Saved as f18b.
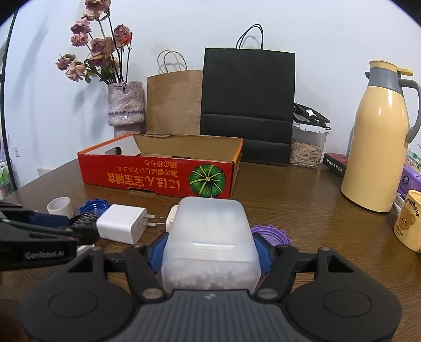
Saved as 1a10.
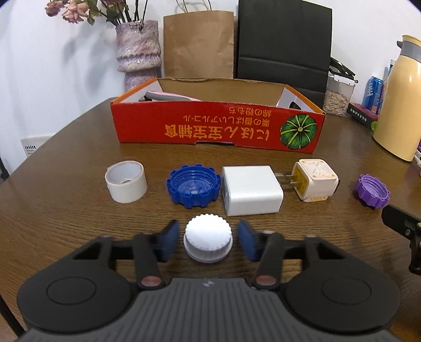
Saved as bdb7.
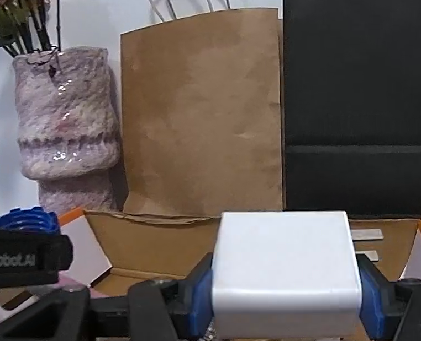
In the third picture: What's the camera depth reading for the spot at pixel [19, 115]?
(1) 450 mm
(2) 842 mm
(1) 450 mm
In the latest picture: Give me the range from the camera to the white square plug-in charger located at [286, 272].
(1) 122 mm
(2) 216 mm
(1) 122 mm
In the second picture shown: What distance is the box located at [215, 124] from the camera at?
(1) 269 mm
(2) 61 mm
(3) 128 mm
(1) 269 mm
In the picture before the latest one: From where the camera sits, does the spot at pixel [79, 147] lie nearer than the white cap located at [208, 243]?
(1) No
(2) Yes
(1) No
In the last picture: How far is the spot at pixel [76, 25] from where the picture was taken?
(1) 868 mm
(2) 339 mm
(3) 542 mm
(3) 542 mm
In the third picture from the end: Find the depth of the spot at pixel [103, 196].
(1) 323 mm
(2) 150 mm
(1) 323 mm
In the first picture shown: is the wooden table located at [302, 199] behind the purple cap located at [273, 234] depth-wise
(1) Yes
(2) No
(1) Yes
